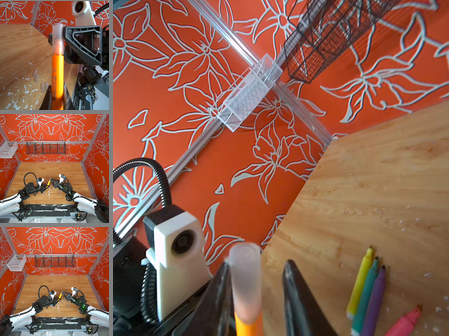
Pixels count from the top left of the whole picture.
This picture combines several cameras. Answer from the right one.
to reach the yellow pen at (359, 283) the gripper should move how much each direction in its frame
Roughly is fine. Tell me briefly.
Move 7 inches to the right, 9 inches down and 5 inches forward.
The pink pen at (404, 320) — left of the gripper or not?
no
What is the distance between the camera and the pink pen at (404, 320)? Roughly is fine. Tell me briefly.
I'd estimate 10 inches.
